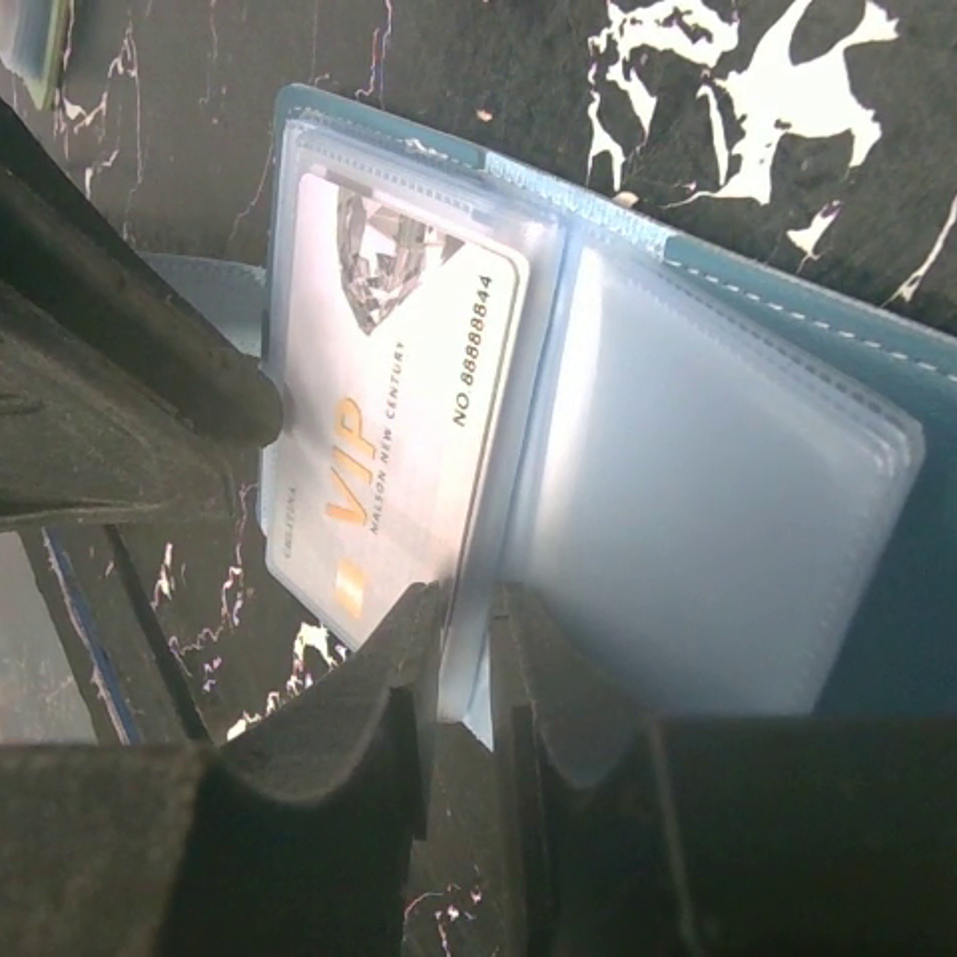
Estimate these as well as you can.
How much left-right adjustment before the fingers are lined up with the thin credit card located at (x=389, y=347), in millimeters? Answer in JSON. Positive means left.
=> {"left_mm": 12}
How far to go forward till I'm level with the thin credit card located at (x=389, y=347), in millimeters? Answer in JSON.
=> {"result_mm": 31}
